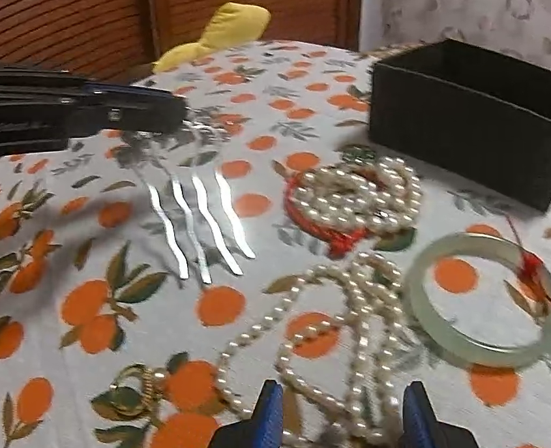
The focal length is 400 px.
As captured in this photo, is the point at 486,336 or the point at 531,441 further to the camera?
the point at 486,336

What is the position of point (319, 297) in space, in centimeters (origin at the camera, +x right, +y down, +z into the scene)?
(1.8, 3.0, 16.5)

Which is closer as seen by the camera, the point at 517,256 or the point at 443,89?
the point at 517,256

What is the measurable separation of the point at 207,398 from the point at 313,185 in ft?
0.389

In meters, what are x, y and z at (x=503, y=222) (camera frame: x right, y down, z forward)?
(0.123, -0.004, 0.194)

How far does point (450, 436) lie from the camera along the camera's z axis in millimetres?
79

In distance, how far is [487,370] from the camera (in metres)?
0.129

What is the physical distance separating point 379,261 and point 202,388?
9.4cm

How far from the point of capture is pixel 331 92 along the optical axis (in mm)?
345

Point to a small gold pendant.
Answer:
(131, 397)

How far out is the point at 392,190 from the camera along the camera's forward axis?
203mm

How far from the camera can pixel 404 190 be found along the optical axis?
206mm

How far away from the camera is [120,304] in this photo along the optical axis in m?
0.173

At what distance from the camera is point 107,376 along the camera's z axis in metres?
0.144

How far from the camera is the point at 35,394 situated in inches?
5.45

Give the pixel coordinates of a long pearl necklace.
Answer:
[333, 325]

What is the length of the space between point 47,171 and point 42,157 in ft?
0.125

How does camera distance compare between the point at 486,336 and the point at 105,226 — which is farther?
the point at 105,226

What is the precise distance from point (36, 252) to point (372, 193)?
19.6 cm
